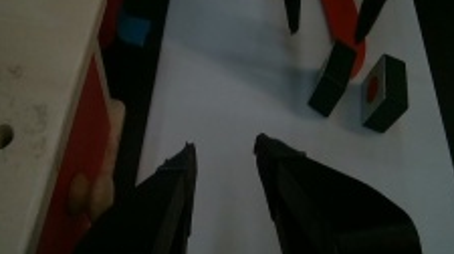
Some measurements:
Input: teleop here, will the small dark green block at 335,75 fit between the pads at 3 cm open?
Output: Yes
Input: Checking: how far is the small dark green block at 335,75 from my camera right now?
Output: 23.3 cm
